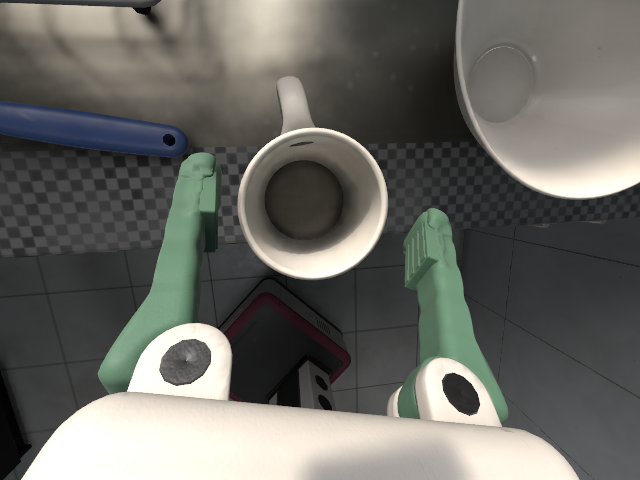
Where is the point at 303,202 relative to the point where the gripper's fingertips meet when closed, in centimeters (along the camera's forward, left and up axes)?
(8.5, 1.5, 1.4)

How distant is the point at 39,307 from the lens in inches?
38.18

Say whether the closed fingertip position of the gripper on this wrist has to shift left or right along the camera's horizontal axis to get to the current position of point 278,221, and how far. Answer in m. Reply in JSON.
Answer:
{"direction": "left", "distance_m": 0.037}

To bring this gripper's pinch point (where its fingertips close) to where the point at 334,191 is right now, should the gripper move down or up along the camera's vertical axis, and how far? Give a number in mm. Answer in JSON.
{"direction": "up", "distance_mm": 24}

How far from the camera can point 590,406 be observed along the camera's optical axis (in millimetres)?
681

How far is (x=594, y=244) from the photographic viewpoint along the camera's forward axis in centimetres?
64.9

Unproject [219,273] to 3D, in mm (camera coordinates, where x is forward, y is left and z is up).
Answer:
(1031, 408, -136)

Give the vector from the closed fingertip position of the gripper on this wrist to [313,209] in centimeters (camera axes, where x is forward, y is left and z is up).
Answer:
(8.7, 0.7, 0.8)

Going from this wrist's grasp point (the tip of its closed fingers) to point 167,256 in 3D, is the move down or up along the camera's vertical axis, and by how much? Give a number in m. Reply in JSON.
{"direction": "down", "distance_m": 0.023}

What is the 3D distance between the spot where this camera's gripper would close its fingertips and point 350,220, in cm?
6.1

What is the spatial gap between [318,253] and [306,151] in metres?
0.07

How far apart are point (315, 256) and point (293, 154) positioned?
0.07 meters

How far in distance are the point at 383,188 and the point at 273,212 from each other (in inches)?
4.36

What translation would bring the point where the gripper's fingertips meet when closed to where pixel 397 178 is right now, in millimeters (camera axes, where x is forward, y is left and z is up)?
(98, -70, 38)

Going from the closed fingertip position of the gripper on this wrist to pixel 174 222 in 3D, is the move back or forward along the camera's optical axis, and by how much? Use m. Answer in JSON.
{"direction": "back", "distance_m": 0.050}

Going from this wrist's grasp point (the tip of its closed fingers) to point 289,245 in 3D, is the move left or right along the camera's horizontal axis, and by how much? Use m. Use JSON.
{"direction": "left", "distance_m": 0.024}

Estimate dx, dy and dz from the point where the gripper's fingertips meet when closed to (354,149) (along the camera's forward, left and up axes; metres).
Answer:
(-0.004, -0.017, 0.028)

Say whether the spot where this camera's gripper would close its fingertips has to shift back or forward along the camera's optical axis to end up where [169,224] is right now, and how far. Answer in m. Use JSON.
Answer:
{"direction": "back", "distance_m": 0.052}

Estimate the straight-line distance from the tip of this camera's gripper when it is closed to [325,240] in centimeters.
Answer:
7.5

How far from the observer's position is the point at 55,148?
0.639 ft
